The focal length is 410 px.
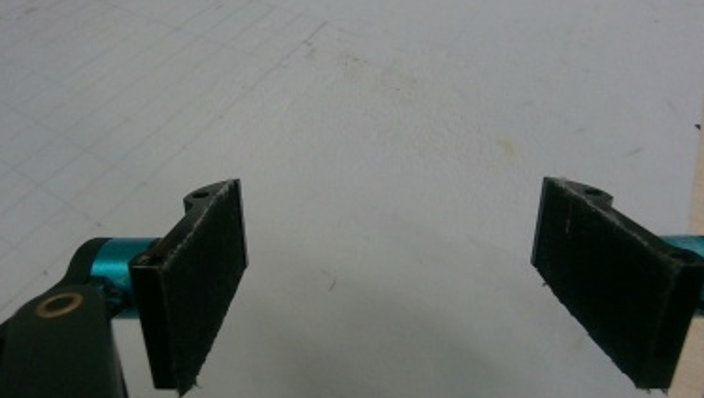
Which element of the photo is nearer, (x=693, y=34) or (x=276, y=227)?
(x=276, y=227)

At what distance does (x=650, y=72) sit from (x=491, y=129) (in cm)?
9.8

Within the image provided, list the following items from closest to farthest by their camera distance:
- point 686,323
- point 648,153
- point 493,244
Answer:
1. point 686,323
2. point 493,244
3. point 648,153

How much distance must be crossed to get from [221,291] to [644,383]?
0.263 ft

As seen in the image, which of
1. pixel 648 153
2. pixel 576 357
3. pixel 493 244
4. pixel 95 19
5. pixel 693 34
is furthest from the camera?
pixel 95 19

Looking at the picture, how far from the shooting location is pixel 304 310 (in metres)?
0.140

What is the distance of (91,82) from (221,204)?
181mm

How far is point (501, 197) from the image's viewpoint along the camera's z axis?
16.6 cm

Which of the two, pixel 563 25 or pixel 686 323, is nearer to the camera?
pixel 686 323

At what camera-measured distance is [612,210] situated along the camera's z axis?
3.13 inches

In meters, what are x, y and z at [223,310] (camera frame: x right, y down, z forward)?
(-0.028, 0.025, 0.091)

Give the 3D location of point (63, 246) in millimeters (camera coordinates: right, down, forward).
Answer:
(-113, 18, 158)

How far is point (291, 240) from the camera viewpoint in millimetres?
157

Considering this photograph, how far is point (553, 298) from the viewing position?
14.0 centimetres

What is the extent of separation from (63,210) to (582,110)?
9.29 inches

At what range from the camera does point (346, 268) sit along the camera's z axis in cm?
14.9

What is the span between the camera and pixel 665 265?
0.209 ft

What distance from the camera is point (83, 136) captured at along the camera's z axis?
19.4 centimetres

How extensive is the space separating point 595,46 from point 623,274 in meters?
0.201

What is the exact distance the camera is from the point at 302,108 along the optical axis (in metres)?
0.200

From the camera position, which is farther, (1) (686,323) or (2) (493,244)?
(2) (493,244)

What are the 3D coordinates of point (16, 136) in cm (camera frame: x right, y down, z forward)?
(-16.4, -3.0, 19.5)

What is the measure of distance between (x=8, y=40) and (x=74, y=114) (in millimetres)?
100
